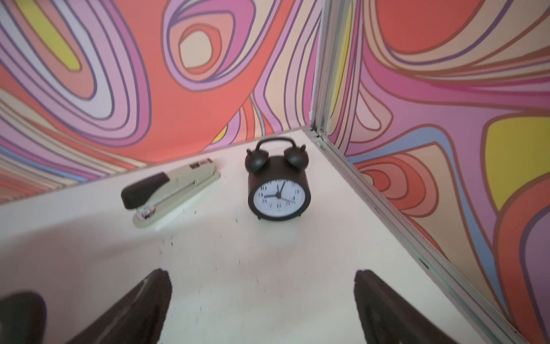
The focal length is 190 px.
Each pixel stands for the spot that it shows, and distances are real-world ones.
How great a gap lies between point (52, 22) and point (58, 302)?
0.360 m

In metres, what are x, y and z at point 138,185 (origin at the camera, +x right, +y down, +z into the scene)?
(-0.190, 0.019, 0.288)

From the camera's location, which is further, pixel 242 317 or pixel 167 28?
pixel 167 28

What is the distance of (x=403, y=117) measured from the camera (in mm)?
286

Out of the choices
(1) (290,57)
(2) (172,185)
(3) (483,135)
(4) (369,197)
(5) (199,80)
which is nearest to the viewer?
(3) (483,135)

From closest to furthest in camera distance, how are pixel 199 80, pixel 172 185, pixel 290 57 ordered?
pixel 172 185
pixel 199 80
pixel 290 57

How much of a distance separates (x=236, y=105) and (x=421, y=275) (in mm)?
417

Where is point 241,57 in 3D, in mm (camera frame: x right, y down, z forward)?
(-47, -211, 384)

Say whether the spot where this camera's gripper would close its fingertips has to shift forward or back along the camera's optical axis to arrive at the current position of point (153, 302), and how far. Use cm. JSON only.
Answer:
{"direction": "back", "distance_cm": 1.8}

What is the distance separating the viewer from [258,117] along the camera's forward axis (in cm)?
46.8

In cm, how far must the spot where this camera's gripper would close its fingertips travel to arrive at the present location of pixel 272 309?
15.7

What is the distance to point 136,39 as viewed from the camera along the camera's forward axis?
0.321 meters

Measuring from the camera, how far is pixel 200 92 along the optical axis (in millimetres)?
396

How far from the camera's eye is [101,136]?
38.4 cm

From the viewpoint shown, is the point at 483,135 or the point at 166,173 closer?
the point at 483,135

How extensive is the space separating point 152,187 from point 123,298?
258 millimetres

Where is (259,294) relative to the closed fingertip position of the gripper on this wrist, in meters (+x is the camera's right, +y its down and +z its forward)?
(-0.007, 0.087, 0.135)

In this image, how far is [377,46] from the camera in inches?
11.91

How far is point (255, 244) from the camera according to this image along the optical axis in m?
0.275

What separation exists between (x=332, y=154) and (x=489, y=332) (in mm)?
307

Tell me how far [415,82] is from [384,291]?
0.283 m

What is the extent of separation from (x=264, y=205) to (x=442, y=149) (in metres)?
0.240

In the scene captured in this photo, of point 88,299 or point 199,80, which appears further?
point 199,80

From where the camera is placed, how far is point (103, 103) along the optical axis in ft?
1.168

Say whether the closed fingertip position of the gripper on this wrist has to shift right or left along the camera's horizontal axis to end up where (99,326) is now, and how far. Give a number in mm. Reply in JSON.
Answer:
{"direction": "left", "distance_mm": 49}

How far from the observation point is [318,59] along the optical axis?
0.426 metres

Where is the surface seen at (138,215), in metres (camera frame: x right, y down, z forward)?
(-0.200, 0.064, 0.302)
